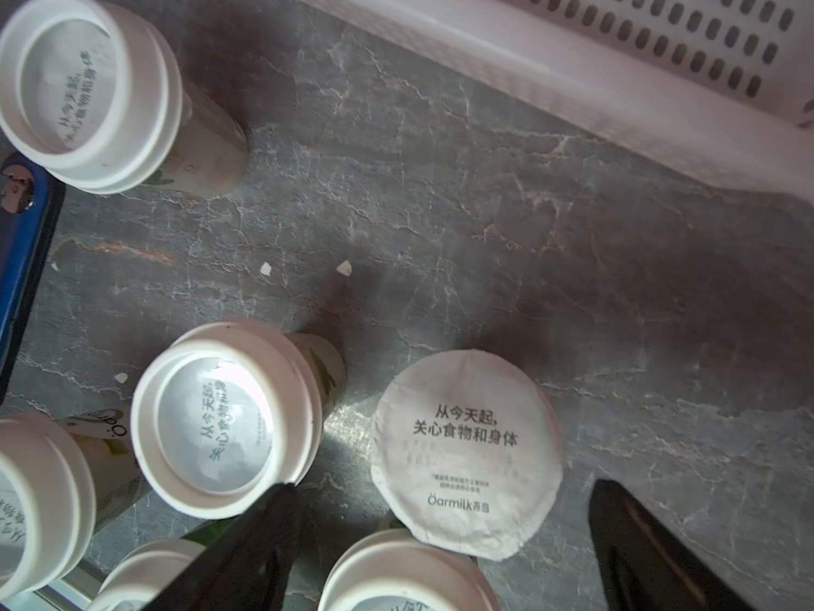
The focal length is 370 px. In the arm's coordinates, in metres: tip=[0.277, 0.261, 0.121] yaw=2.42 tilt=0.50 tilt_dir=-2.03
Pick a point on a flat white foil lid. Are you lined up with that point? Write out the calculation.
Flat white foil lid: pixel (466, 451)
Spot straight below the gripper: (457, 440)
Gap right in the image ≈ 0.004 m
Gap up in the image ≈ -0.003 m
Image right, in the arm's axes = (cos(yaw), sin(yaw)) = (cos(2.42), sin(2.42)) = (-0.751, 0.661)
Image up, in the arm's axes = (-sin(yaw), cos(yaw)) = (-0.661, -0.751)
Move = gap right · image right + gap up · image up = 0.004 · (-0.751, 0.661) + (-0.003) · (-0.661, -0.751) = (-0.001, 0.005) m
Target = tip + move = (0.277, 0.261) + (-0.001, 0.005) = (0.276, 0.266) m
Distance to move = √((-0.001)² + 0.005²) = 0.005 m
Lined up (within 0.02 m)? 0.005 < 0.02, so yes
